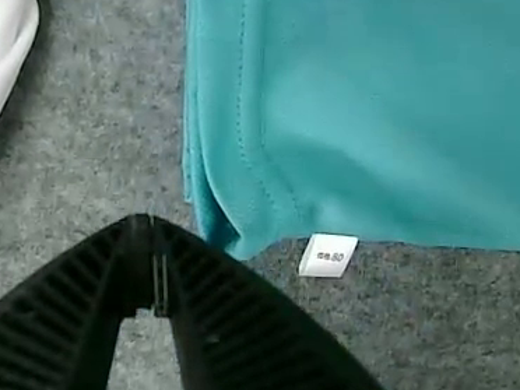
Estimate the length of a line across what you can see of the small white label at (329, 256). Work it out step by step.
Actual size ≈ 1.6 cm
Edges: (302, 254), (352, 258)
Apparent size = √((352 - 302)² + (258 - 254)²) = 50 px
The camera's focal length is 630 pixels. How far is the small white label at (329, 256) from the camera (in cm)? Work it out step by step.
Depth = focal length × actual size / apparent size = 630 × 1.6 / 50 = 20.2 cm
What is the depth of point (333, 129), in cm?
18.0
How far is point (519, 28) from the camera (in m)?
0.173
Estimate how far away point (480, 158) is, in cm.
18.4
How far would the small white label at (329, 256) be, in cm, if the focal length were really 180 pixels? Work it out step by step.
Depth = focal length × actual size / apparent size = 180 × 1.6 / 50 = 5.8 cm
